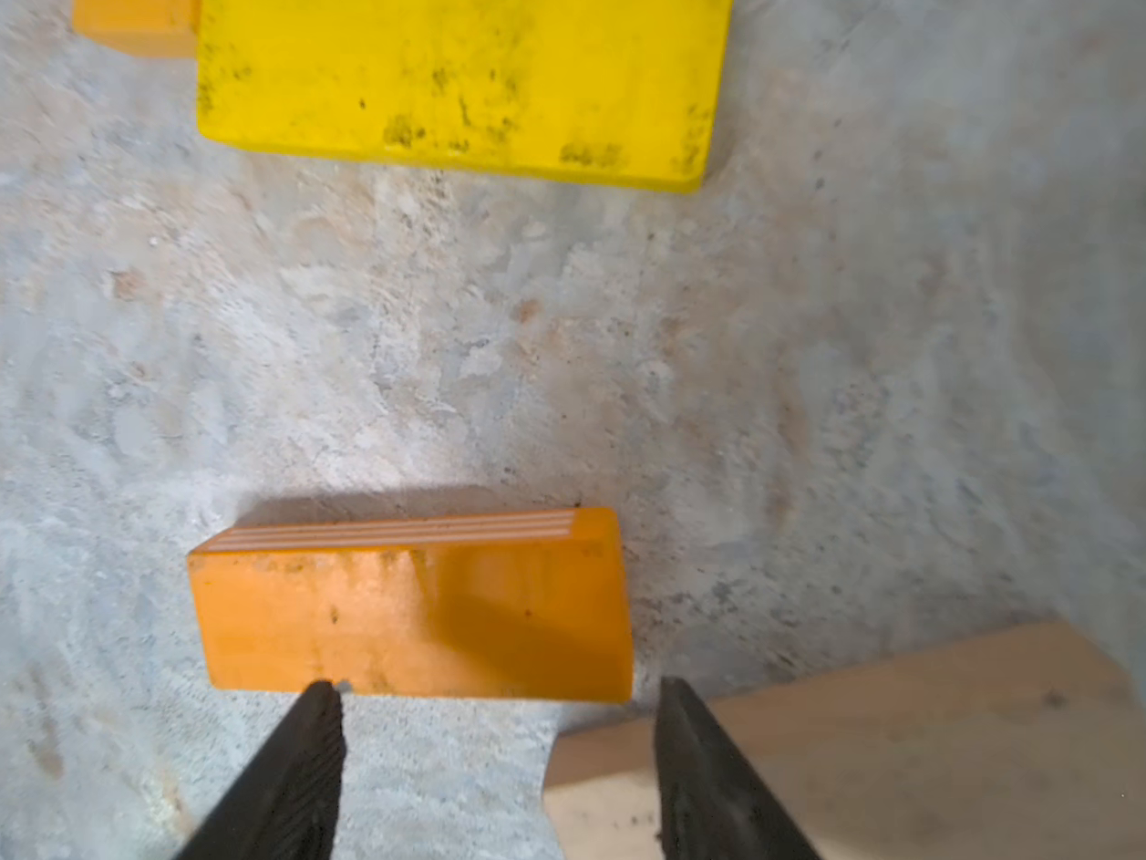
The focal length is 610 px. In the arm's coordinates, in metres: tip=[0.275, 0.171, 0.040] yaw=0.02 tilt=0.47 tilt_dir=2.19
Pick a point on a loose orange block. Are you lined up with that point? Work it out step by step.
Loose orange block: at (411, 600)
Spot straight below the gripper: (515, 655)
Gap right in the image ~ -0.019 m
Gap up in the image ~ 0.007 m
Image right, in the arm's axes = (cos(yaw), sin(yaw)) = (cos(0.02), sin(0.02)) = (1.000, 0.020)
Image up, in the arm's axes = (-sin(yaw), cos(yaw)) = (-0.020, 1.000)
Move = gap right * image right + gap up * image up = -0.019 * (1.000, 0.020) + 0.007 * (-0.020, 1.000) = (-0.019, 0.007) m
Goal = tip + move = (0.275, 0.171) + (-0.019, 0.007) = (0.256, 0.178) m
Distance to move = sqrt((-0.019)**2 + 0.007**2) = 0.02025 m
Lined up (within 0.02 m)? 0.02025 >= 0.02, so no
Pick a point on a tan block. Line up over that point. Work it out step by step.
Tan block: at (872, 753)
Spot straight below the gripper: (515, 655)
Gap right in the image ~ 0.059 m
Gap up in the image ~ -0.009 m
Image right, in the arm's axes = (cos(yaw), sin(yaw)) = (cos(0.02), sin(0.02)) = (1.000, 0.020)
Image up, in the arm's axes = (-sin(yaw), cos(yaw)) = (-0.020, 1.000)
Move = gap right * image right + gap up * image up = 0.059 * (1.000, 0.020) + (-0.009) * (-0.020, 1.000) = (0.059, -0.008) m
Goal = tip + move = (0.275, 0.171) + (0.059, -0.008) = (0.334, 0.163) m
Distance to move = sqrt(0.059**2 + (-0.008)**2) = 0.060 m
Lined up to begin with (within 0.02 m)? 0.060 >= 0.02, so no
